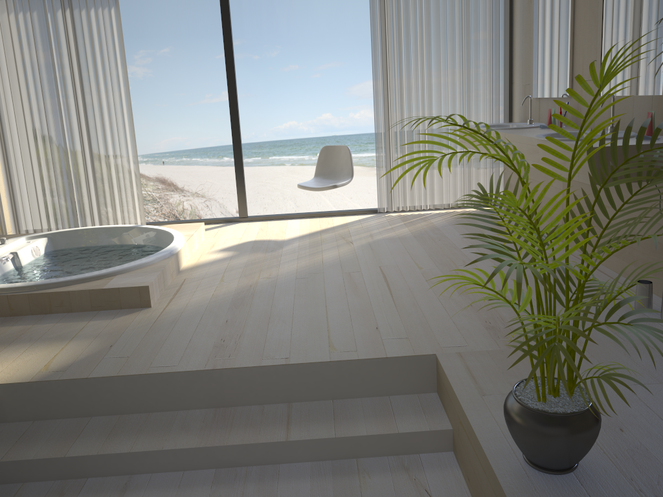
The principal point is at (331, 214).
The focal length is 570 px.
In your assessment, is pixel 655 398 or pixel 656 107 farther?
pixel 656 107

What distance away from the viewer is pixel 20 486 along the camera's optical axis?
209cm

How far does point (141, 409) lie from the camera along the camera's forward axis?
2.36 m

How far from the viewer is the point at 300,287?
3.31 meters

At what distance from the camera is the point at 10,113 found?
4.91 m

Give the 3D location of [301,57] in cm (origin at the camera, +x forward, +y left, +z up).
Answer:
(1494, 78, 409)

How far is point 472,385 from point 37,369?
5.92 ft

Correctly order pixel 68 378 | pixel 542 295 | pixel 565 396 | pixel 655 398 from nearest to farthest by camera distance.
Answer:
pixel 565 396
pixel 655 398
pixel 68 378
pixel 542 295

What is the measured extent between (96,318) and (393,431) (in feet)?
5.67

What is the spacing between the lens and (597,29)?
356 cm

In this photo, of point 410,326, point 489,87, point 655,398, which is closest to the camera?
point 655,398

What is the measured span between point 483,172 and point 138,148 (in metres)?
11.2

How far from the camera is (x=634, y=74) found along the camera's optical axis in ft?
10.5

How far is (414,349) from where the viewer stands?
2420mm

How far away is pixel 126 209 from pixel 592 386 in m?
4.45

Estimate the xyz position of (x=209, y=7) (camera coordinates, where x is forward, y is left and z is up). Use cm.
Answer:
(1443, 307, 520)

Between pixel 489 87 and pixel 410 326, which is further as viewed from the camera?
pixel 489 87

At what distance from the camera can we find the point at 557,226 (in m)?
1.74

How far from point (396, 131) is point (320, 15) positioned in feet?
35.0

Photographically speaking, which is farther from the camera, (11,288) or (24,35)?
(24,35)

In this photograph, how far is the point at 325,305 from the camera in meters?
3.00

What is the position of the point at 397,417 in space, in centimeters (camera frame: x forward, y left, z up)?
(223, -26, -79)

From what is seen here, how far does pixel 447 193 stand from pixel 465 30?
56.0 inches
